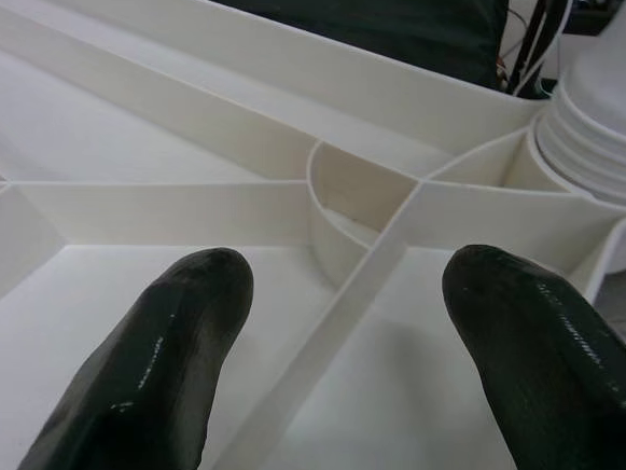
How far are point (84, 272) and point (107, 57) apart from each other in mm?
120

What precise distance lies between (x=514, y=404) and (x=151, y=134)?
7.59 inches

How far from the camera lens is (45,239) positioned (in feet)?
0.505

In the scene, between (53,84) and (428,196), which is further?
(53,84)

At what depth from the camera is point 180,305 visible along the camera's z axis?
0.220 feet

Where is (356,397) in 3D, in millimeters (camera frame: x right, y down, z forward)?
(11, 43, 116)

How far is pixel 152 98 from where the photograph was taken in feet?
0.680

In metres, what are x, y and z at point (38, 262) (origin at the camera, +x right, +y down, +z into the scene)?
(-0.097, 0.010, 0.152)

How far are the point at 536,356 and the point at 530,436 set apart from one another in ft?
0.041

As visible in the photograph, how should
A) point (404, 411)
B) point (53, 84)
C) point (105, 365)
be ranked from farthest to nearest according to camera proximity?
point (53, 84) > point (404, 411) > point (105, 365)

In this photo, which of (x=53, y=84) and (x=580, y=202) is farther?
(x=53, y=84)

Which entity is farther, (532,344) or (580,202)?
(580,202)

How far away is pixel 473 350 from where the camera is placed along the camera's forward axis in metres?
0.088

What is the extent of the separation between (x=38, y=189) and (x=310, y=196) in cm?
9.2

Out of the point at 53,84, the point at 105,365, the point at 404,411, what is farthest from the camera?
the point at 53,84

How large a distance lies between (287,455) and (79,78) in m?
0.225

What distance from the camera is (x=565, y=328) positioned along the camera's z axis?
0.063 metres

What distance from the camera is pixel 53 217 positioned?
0.502 feet

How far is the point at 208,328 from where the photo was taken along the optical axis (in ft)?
0.242

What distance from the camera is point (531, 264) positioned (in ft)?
0.261

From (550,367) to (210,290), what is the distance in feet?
0.180

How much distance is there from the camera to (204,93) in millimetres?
186

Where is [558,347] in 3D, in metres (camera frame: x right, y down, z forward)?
(0.035, 0.016, 0.062)
